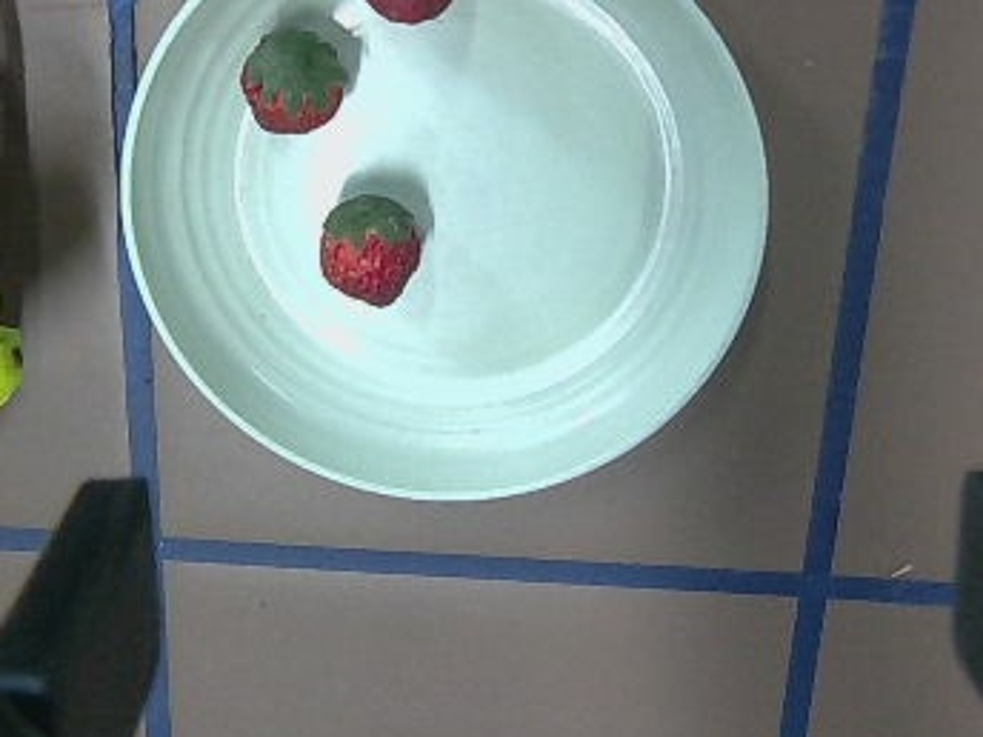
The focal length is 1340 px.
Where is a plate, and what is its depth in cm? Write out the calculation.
Location: (610, 212)
Opposite edges: (121, 194), (767, 194)
Span in pixels = 767 - 121 = 646 px
Actual span ~ 19.5 cm
Distance = focal length * actual span / span in pixels = 1340 * 19.5 / 646 = 40.4 cm
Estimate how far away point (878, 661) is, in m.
0.478
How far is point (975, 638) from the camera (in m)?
0.139
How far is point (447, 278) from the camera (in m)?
0.432
